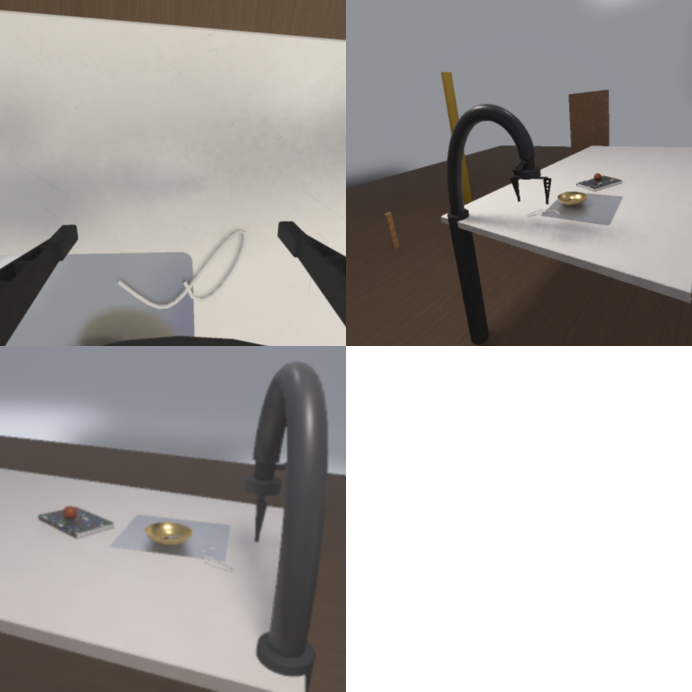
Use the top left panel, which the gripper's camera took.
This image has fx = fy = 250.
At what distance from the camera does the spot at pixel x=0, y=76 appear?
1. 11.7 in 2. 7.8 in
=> 2. 7.8 in
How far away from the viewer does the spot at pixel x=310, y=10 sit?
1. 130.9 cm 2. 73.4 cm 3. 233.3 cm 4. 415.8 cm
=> 2. 73.4 cm
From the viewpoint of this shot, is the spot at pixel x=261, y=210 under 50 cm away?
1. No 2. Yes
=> 2. Yes
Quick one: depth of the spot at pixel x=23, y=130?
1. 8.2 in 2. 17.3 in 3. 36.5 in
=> 1. 8.2 in
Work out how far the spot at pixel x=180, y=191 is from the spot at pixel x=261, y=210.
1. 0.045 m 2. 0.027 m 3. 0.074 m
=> 3. 0.074 m
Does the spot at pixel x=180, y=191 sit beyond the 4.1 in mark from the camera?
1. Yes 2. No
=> 1. Yes
